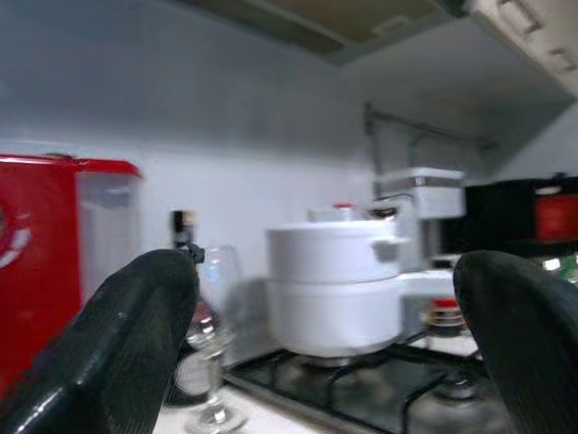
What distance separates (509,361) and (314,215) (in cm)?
53.6

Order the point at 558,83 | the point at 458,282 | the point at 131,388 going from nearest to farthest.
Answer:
the point at 131,388, the point at 458,282, the point at 558,83

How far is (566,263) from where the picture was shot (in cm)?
76.6

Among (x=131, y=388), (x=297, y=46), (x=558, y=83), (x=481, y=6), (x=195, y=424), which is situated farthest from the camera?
(x=558, y=83)

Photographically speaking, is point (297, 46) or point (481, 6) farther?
point (297, 46)

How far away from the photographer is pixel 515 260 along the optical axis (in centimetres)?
8.3

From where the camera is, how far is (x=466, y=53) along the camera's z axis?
90.1 centimetres

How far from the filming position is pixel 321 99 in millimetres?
890

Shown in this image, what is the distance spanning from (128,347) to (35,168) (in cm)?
30.0

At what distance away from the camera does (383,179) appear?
98.9cm

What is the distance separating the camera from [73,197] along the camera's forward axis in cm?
32.5

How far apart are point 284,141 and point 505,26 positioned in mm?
474

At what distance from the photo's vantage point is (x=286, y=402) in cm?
48.5

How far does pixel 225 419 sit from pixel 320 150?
0.573 metres

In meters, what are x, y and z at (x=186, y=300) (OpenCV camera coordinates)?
(-0.022, 0.018, 0.091)

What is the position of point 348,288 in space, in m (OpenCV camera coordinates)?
(0.076, 0.091, 0.524)

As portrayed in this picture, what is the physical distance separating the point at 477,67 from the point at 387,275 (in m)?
0.701

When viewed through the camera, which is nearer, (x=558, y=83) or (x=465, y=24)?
(x=465, y=24)

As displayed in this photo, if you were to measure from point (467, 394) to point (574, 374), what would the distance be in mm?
462

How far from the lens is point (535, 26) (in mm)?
932

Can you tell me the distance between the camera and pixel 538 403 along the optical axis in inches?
2.65

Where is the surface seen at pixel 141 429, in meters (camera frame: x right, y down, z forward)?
(-0.025, 0.036, 0.070)

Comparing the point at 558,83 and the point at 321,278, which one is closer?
the point at 321,278
